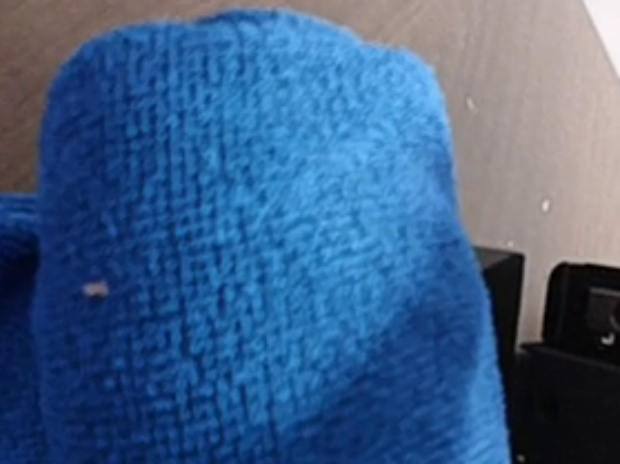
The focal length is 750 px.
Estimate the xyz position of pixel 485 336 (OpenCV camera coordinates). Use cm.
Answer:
(2.0, 1.2, 8.4)

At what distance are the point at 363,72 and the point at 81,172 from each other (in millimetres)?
31

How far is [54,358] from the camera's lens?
0.068 m

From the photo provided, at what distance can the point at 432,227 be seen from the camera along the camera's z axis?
82mm

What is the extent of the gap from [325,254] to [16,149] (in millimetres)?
65

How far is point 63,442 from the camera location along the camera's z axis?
67 mm

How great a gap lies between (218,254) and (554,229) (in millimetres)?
277

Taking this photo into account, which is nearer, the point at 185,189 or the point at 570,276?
the point at 185,189

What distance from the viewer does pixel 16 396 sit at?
0.088 meters

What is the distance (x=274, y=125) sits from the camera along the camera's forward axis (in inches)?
2.76

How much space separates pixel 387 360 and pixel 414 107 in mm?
29

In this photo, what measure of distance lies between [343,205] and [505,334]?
87mm

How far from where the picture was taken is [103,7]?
138 millimetres

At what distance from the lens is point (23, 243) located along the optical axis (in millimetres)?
92

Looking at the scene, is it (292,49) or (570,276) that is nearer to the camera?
(292,49)

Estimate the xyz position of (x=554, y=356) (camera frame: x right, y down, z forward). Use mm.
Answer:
(51, 25, 150)

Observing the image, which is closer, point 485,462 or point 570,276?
point 485,462

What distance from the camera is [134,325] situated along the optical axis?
65 millimetres

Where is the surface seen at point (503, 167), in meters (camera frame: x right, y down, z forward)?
(0.076, -0.026, 0.289)

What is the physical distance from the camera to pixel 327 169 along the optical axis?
0.073 metres
